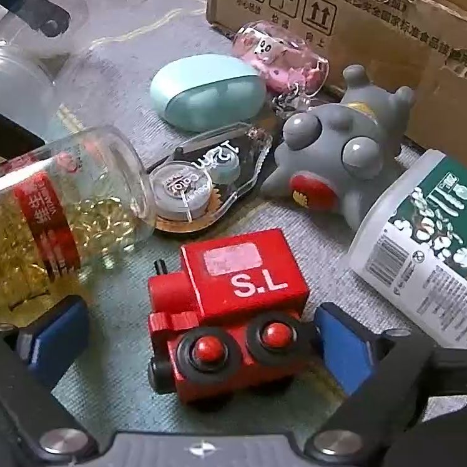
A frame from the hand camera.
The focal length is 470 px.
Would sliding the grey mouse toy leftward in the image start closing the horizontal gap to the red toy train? yes
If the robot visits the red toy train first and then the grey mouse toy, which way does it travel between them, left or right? right
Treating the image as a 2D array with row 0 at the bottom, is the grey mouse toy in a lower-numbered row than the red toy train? no
